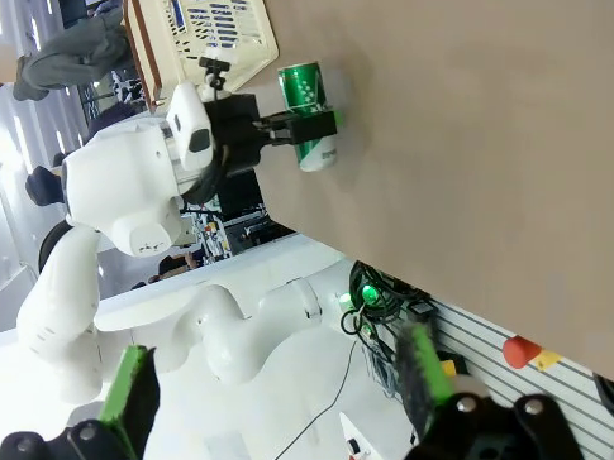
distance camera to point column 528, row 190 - 0.32 m
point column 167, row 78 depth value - 0.62 m
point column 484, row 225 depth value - 0.38 m
